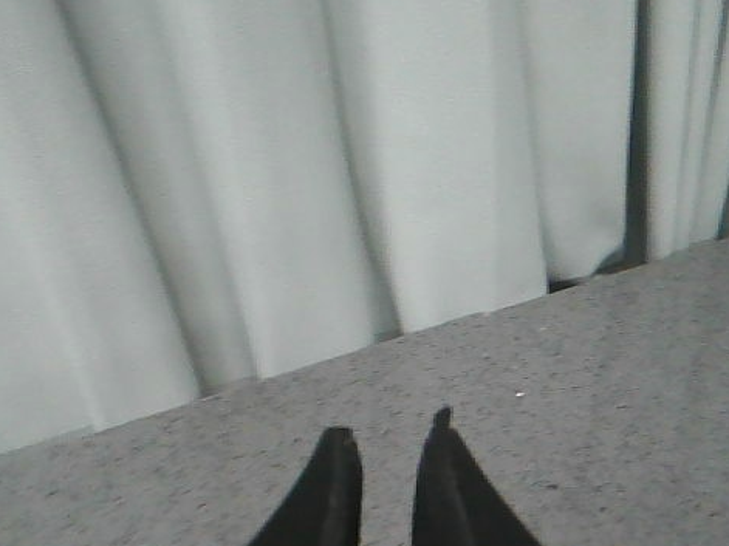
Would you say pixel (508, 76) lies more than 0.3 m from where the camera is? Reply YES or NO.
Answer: YES
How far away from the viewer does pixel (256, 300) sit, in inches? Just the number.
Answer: 20.0
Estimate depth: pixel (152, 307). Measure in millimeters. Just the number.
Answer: 474
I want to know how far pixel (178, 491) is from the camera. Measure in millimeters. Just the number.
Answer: 463
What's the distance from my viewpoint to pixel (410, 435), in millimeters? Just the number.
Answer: 490
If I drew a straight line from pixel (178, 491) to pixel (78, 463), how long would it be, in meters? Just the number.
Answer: 0.072
